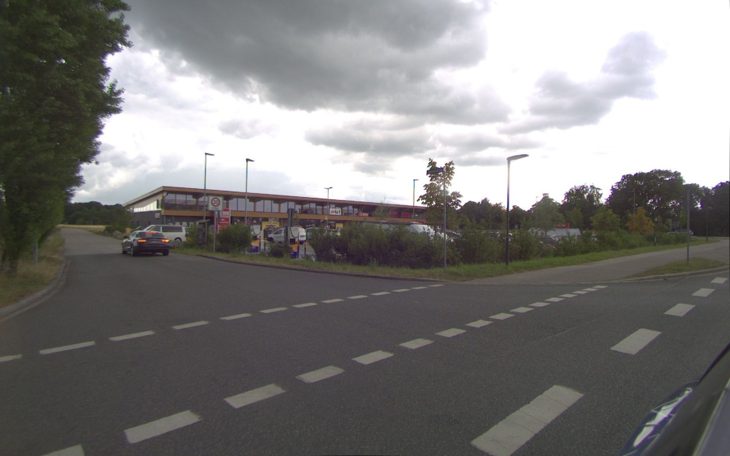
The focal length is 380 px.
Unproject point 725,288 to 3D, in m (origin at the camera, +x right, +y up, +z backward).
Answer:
(8.70, -1.48, -9.00)

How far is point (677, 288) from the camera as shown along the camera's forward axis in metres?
8.99

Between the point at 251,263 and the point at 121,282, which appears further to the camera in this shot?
the point at 251,263

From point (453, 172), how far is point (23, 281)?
16557 mm

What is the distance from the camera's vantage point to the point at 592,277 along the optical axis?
11454mm

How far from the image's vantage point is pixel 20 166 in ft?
32.0

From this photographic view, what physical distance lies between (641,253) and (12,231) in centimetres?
2949

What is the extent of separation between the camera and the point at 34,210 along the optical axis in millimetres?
10440

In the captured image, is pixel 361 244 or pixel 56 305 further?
pixel 361 244

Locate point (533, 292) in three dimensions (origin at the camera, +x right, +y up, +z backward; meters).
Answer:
(3.94, -1.50, -8.56)

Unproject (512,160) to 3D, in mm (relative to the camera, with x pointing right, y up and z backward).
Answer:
(5504, 2216, -13662)

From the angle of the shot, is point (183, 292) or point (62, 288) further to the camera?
point (62, 288)

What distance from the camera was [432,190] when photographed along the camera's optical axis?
61.0 ft

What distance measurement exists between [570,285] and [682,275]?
487 centimetres

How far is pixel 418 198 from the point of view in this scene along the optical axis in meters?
19.4

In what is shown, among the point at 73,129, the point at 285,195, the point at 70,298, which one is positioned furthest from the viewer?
the point at 285,195

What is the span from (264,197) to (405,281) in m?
71.4

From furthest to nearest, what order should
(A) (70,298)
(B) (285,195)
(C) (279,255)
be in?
(B) (285,195)
(C) (279,255)
(A) (70,298)

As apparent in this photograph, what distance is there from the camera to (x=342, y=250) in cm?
1972

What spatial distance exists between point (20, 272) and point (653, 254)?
92.7 feet

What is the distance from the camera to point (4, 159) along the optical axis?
10042 millimetres

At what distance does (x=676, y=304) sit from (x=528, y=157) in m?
7.92

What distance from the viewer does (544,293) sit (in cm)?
842
